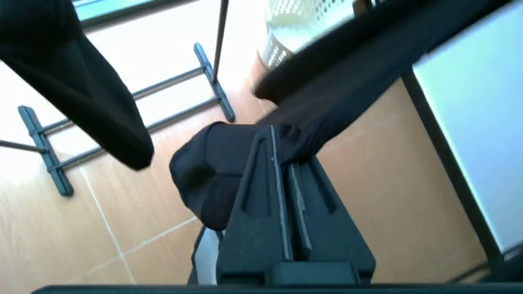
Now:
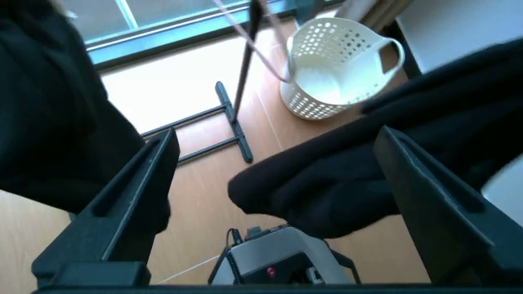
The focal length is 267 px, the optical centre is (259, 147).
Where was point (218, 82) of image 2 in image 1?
[196, 44]
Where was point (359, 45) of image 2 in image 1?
[333, 0]
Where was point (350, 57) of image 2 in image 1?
[325, 14]
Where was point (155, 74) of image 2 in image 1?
[131, 36]
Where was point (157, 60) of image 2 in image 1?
[132, 22]
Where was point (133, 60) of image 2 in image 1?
[107, 22]
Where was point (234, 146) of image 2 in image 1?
[216, 106]
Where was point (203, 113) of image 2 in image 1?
[183, 74]
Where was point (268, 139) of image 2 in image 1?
[249, 99]
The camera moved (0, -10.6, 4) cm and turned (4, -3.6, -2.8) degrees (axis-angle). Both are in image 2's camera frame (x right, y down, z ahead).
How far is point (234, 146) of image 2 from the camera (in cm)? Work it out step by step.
Same point in image 1: (216, 106)
Lens distortion: small
Without the rotation = (216, 106) rotated by (-4, 3.6, 2.8) degrees = (235, 124)
Parallax in y = 124 - 146 = -22 px
Pixels from centre = 124 - 147 = -23 px
Depth = (focal length × move down - pixels from centre × move ahead) / parallax = (267 × (-10.6) - (-23) × 4) / (-22) = (-2830.2 - (-92)) / (-22) = -2738.2 / (-22) = 124.5 cm
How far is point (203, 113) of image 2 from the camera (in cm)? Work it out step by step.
Same point in image 1: (183, 74)
Lens distortion: small
Without the rotation = (183, 74) rotated by (-4, 3.6, 2.8) degrees = (205, 92)
Parallax in y = 92 - 113 = -21 px
Pixels from centre = 92 - 147 = -55 px
Depth = (focal length × move down - pixels from centre × move ahead) / parallax = (267 × (-10.6) - (-55) × 4) / (-21) = (-2830.2 - (-220)) / (-21) = -2610.2 / (-21) = 124.3 cm
